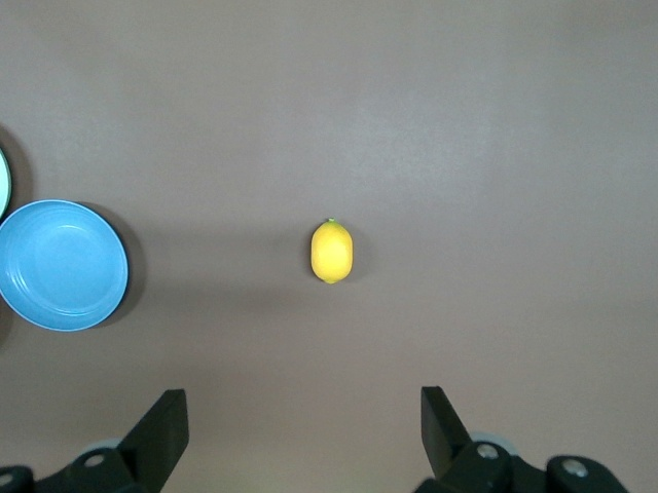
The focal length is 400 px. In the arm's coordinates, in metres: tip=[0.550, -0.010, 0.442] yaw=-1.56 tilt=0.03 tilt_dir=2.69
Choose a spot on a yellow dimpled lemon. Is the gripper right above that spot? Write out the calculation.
Yellow dimpled lemon: at (332, 240)
Spot straight below the gripper: (324, 251)
Error right in the image ≈ 0.011 m
Error up in the image ≈ 0.014 m
Image right, in the arm's axes = (cos(yaw), sin(yaw)) = (cos(-1.56), sin(-1.56)) = (0.011, -1.000)
Image up, in the arm's axes = (-sin(yaw), cos(yaw)) = (1.000, 0.011)
Move = error right × image right + error up × image up = 0.011 × (0.011, -1.000) + 0.014 × (1.000, 0.011) = (0.014, -0.011) m
Target = tip + move = (0.550, -0.010) + (0.014, -0.011) = (0.564, -0.021) m
Distance to move = √(0.014² + (-0.011)²) = 0.018 m
Lined up (within 0.02 m)? 0.018 < 0.02, so yes
